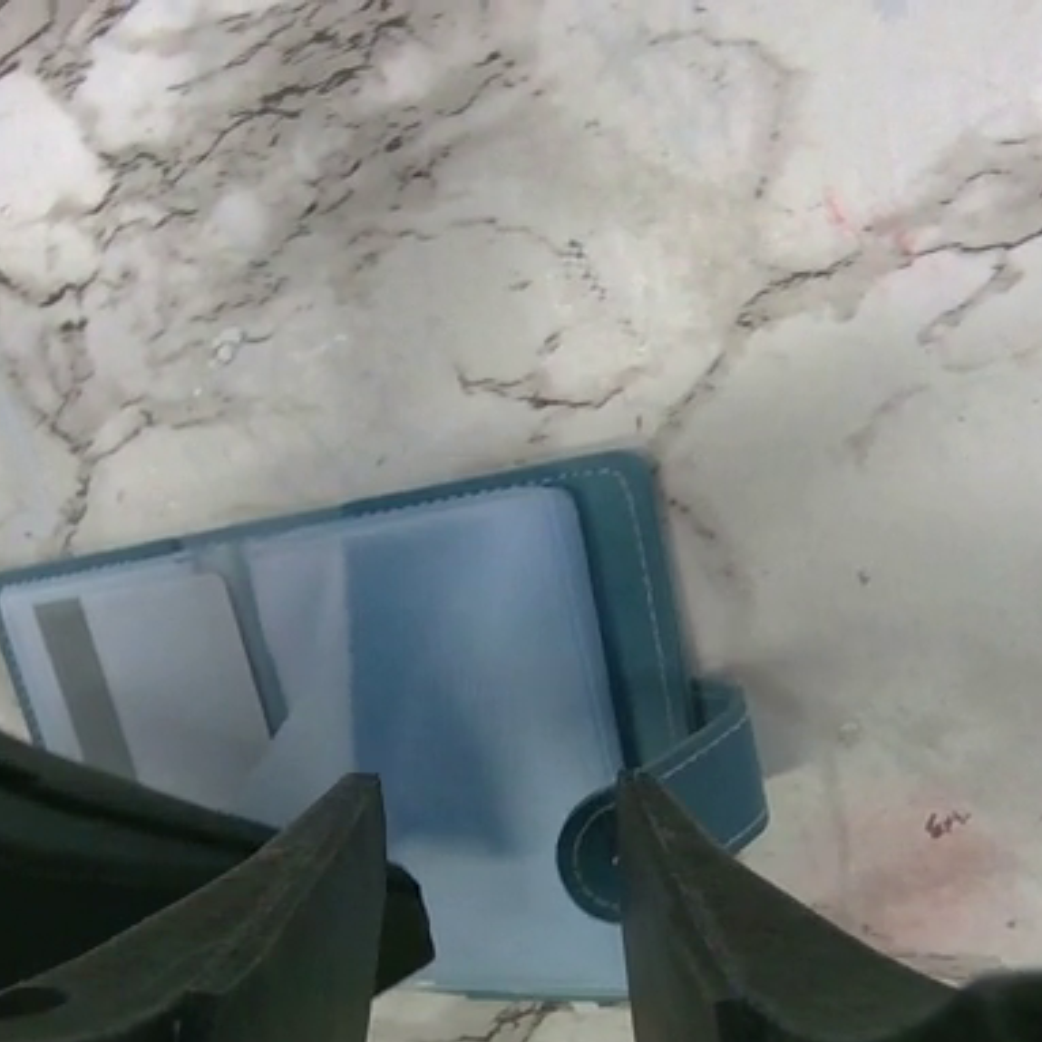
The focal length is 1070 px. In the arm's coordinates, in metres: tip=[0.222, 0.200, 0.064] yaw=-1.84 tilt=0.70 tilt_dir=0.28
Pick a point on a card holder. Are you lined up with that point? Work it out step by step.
Card holder: pixel (469, 640)
Spot straight below the gripper: (606, 704)
Error right in the picture ~ -0.025 m
Error up in the picture ~ 0.010 m
Picture right, in the arm's axes = (cos(yaw), sin(yaw)) = (cos(-1.84), sin(-1.84)) = (-0.266, -0.964)
Picture up, in the arm's axes = (-sin(yaw), cos(yaw)) = (0.964, -0.266)
Move = error right * picture right + error up * picture up = -0.025 * (-0.266, -0.964) + 0.010 * (0.964, -0.266) = (0.016, 0.021) m
Target = tip + move = (0.222, 0.200) + (0.016, 0.021) = (0.238, 0.221) m
Distance to move = sqrt(0.016**2 + 0.021**2) = 0.026 m
Lined up (within 0.02 m)? 0.026 >= 0.02, so no
